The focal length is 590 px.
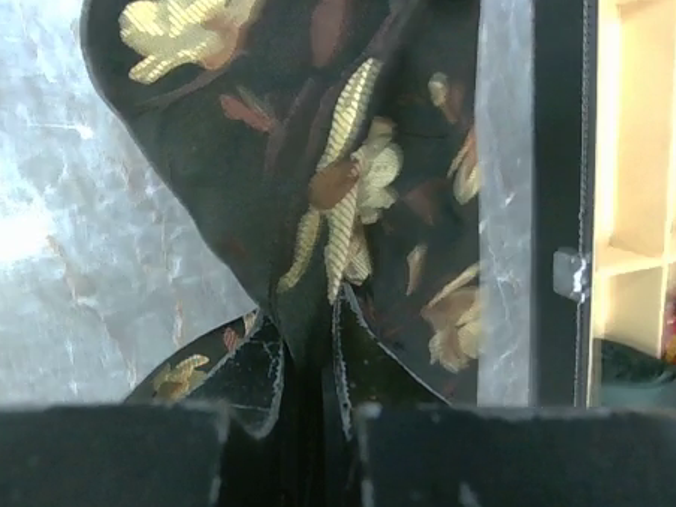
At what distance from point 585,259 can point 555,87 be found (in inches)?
4.04

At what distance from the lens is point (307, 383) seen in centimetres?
8.9

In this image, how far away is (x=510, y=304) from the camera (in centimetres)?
39.1

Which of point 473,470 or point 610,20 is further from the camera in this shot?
point 610,20

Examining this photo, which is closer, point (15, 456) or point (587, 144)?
point (15, 456)

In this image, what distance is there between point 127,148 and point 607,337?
34.3cm

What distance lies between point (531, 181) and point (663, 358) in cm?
14.2

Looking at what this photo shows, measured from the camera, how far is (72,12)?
0.861 ft

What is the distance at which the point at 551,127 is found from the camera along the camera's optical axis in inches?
13.85

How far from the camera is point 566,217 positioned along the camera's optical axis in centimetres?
35.3

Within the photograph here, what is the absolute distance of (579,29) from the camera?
31.6 cm

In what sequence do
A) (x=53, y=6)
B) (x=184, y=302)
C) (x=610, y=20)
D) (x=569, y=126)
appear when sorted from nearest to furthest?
(x=53, y=6) < (x=184, y=302) < (x=569, y=126) < (x=610, y=20)

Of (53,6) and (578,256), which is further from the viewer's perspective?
(578,256)

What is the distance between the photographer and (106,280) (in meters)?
0.296

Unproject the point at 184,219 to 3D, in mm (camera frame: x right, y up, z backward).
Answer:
(-80, 18, -303)

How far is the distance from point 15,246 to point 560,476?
0.296 meters

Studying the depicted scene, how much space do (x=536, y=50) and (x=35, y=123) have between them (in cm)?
28.4

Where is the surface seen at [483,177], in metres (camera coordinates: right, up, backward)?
(0.090, 0.047, -0.362)

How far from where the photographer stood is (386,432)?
3.5cm

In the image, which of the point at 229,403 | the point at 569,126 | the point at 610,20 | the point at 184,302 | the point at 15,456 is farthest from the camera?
the point at 610,20

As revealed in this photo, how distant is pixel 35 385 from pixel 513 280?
0.288 m

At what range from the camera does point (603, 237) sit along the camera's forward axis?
0.400m

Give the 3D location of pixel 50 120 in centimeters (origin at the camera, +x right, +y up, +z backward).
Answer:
(-13.7, 6.3, -27.0)
